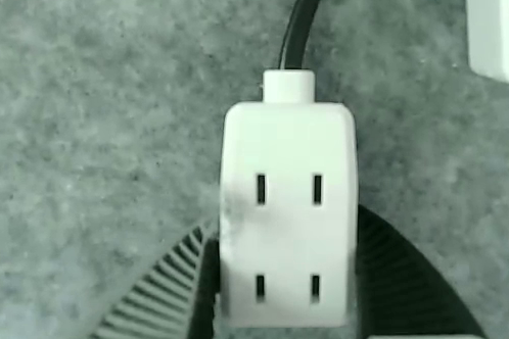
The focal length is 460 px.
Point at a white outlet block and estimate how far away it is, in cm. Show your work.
Location: (288, 172)
Edges: (288, 70), (288, 327)
Size in the image = 327 - 70 = 257 px
Real size ≈ 5.5 cm
Depth = focal length · real size / size in the image = 460 · 5.5 / 257 = 9.8 cm
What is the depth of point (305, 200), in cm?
9.7
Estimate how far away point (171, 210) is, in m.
0.123
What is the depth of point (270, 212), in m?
0.097
